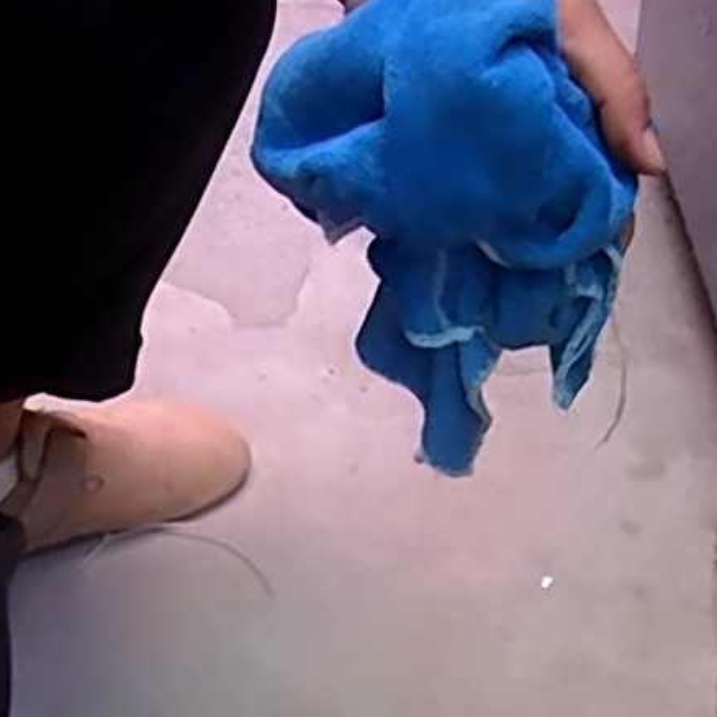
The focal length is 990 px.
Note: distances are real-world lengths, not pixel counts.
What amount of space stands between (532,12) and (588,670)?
1.303 ft

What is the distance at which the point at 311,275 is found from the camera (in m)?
0.873

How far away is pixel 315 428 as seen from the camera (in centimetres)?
72.1

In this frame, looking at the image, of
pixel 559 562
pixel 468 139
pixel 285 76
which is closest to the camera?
pixel 468 139

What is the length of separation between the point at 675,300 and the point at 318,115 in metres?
0.537

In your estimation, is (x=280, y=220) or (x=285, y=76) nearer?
(x=285, y=76)

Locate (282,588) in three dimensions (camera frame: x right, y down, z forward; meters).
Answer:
(-0.046, 0.139, 0.614)

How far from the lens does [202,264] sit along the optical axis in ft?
2.850

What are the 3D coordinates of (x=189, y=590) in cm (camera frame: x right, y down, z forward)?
(-10.1, 13.9, 61.2)

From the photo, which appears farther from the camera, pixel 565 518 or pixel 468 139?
pixel 565 518

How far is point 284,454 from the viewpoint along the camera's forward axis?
0.699m

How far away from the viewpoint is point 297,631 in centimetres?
58.9

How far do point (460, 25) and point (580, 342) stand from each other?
12.1cm

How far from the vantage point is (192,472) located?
657mm

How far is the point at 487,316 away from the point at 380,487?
34.9 cm

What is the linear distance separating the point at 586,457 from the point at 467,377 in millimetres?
356

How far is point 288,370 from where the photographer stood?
2.517ft

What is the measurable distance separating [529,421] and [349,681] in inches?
9.66

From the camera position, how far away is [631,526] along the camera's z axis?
0.637 meters

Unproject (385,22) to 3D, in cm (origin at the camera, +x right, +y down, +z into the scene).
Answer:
(0.8, -10.0, 28.9)

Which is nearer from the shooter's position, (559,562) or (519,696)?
(519,696)

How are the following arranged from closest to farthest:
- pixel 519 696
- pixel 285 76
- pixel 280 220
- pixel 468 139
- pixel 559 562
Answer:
pixel 468 139 < pixel 285 76 < pixel 519 696 < pixel 559 562 < pixel 280 220

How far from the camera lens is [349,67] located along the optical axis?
29.8 centimetres
